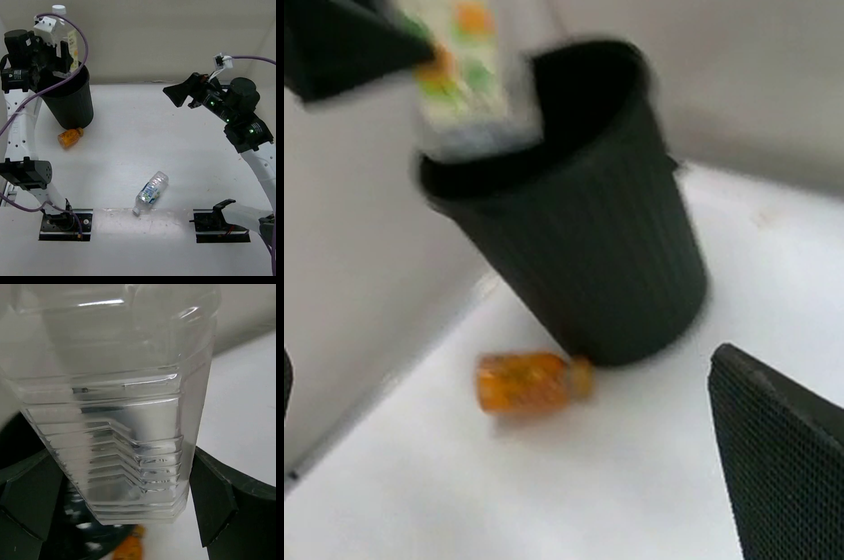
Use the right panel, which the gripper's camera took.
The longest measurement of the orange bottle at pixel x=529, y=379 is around 12.2cm.
